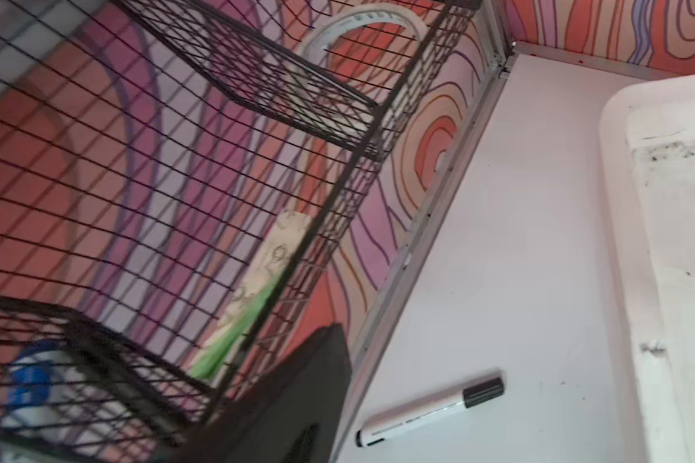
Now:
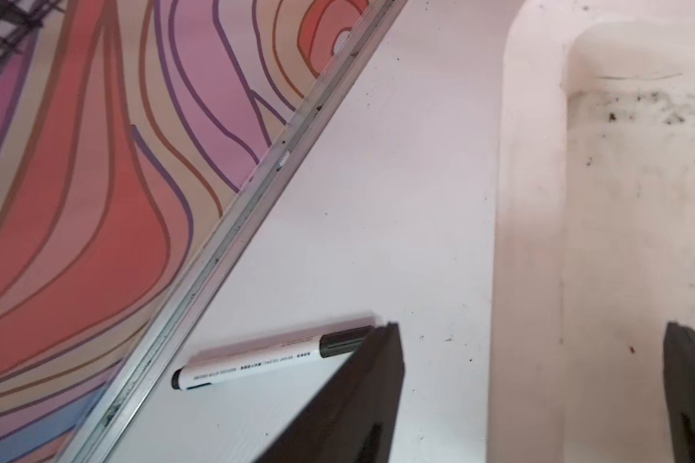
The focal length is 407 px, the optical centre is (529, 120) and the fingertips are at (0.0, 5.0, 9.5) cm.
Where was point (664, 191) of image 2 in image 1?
[690, 192]
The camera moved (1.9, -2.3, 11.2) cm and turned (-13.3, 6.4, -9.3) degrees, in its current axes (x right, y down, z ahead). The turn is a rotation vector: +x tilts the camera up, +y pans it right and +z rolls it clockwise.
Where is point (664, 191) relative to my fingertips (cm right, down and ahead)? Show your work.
In image 1: (690, 192)
Lens distortion: small
Corrected for the turn = (690, 192) rotated by (13.3, -6.4, 9.3) degrees = (631, 116)
Shift in y = 116 − 191 = -75 px
Pixels from centre = 116 − 120 = -4 px
Depth = (focal length × move down − pixels from centre × move ahead) / shift = (407 × (-2.3) − (-4) × 11.2) / (-75) = (-936.1 − (-44.8)) / (-75) = -891.3 / (-75) = 11.9 cm
Right of the camera = (x − centre x) × depth / focal length = (664 − 529) × 11.9 / 407 = 3.9 cm
Down from the camera = (y − centre y) × depth / focal length = (191 − 120) × 11.9 / 407 = 2.1 cm
From the fingertips = (right, down, depth) − fingertips = (3.9, 2.1, 11.9) − (0.0, 5.0, 9.5) = (3.9, -2.9, 2.4) cm
Would closing now pinch that exact spot? no
